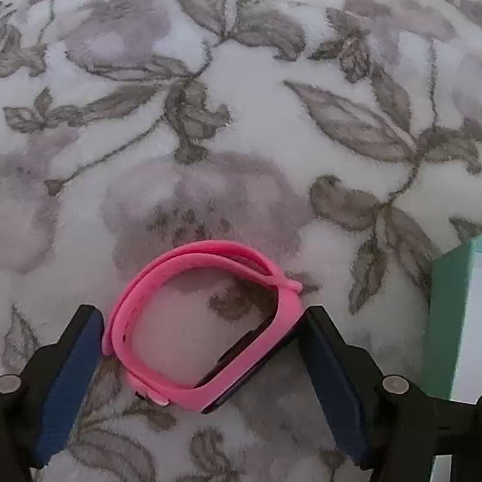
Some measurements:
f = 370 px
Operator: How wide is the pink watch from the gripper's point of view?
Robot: 60 millimetres.
